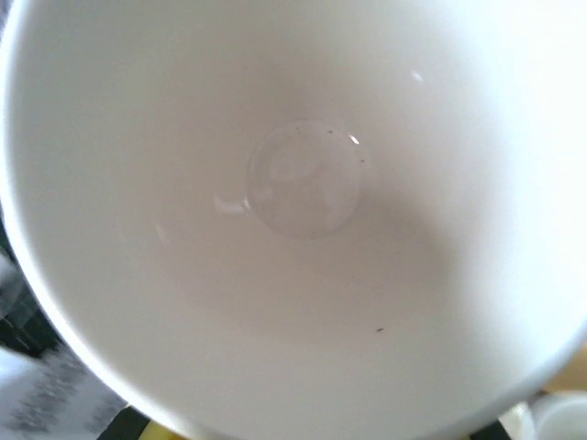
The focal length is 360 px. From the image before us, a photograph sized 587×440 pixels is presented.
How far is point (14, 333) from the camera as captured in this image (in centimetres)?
26.0

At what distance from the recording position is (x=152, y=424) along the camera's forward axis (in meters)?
0.056

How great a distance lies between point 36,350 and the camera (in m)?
0.274

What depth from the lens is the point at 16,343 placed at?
0.265 metres
